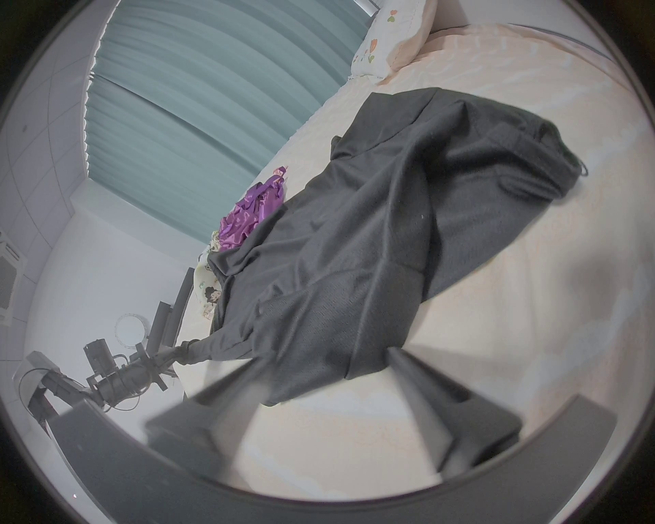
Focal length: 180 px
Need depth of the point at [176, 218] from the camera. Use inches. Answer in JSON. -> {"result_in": 81.6}
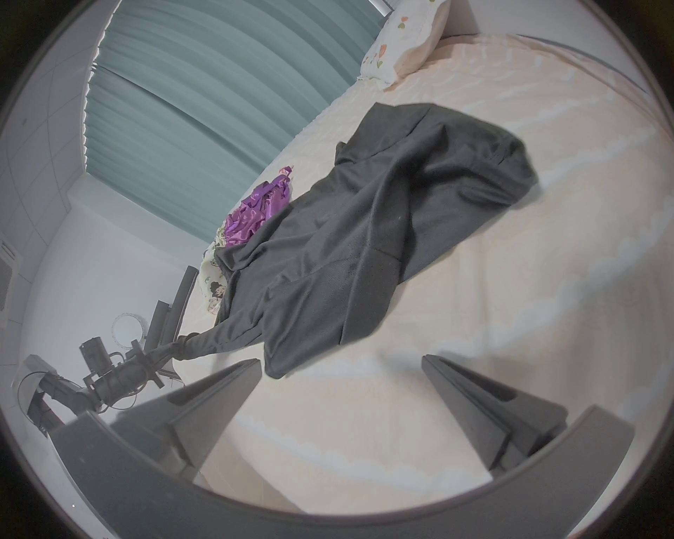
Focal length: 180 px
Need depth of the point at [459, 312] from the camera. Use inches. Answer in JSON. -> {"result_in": 3.8}
